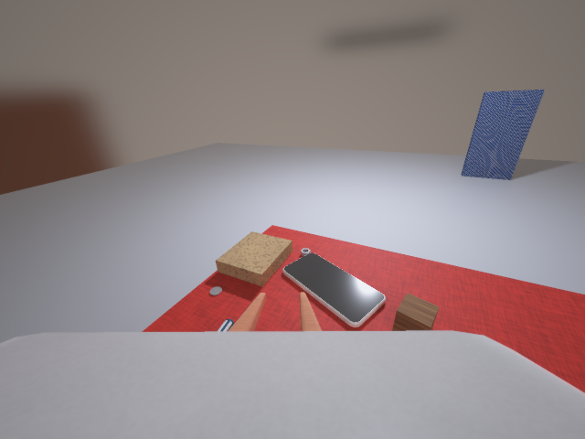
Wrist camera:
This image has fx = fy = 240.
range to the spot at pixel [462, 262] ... 144.9 centimeters.
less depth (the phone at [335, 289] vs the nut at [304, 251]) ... The phone.
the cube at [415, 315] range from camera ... 27.2 centimeters.
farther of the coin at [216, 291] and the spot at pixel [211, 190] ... The spot at pixel [211, 190].
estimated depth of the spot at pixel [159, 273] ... 148.3 centimeters.
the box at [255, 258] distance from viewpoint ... 40.1 centimeters.
